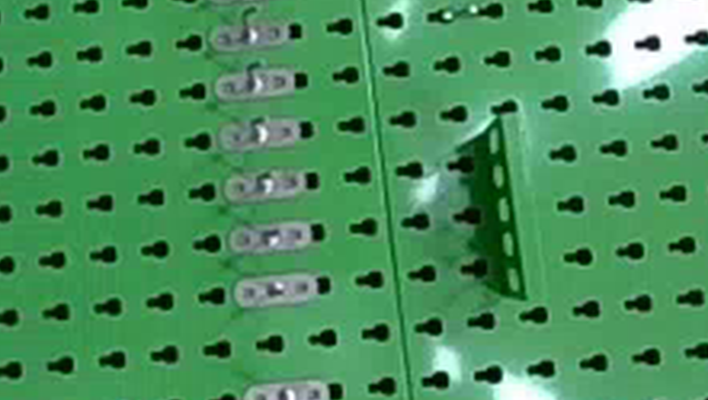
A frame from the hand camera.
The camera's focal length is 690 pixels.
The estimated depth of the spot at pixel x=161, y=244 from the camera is 66.8 cm.
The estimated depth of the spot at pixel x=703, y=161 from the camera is 70.0 cm.
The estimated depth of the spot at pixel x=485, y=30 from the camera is 69.7 cm.
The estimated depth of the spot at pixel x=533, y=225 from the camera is 60.2 cm.
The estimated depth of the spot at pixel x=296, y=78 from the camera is 69.2 cm.
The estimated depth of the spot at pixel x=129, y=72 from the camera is 66.6 cm.
